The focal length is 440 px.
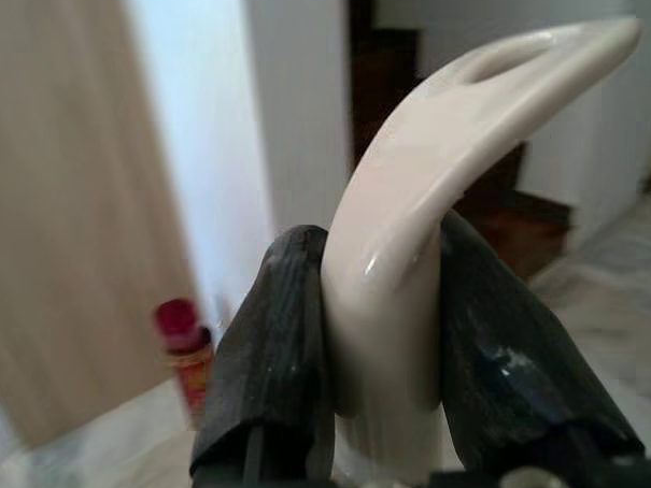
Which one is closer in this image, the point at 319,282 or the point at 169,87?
the point at 319,282

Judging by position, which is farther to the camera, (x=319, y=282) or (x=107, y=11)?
(x=107, y=11)

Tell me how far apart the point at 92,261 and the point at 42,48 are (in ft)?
1.336

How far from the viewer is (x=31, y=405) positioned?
94.0 cm

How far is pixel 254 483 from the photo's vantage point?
82 millimetres

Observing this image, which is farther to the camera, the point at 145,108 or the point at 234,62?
the point at 145,108

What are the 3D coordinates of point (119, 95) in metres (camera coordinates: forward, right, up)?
(0.833, -0.396, 0.287)

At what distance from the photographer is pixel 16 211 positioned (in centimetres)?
80.1

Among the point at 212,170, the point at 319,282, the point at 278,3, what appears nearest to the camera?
the point at 319,282

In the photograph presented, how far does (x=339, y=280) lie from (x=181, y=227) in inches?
37.88

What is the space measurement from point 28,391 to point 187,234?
466mm

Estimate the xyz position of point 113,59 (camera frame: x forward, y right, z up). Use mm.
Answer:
(813, -400, 348)

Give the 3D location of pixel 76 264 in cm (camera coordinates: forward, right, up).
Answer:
(88.7, -50.7, -4.3)

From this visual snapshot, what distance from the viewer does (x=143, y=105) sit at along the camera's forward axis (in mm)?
857

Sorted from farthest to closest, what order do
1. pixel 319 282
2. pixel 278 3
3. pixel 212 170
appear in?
pixel 212 170
pixel 278 3
pixel 319 282

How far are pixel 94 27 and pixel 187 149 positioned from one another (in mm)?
291

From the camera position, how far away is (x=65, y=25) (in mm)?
770

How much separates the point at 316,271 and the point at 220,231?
0.729m

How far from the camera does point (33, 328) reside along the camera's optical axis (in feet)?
2.890

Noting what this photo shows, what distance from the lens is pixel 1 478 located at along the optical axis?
0.928m

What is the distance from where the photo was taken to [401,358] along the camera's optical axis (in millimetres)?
66

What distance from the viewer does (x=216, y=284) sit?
2.950ft

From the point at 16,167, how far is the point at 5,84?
14.2cm
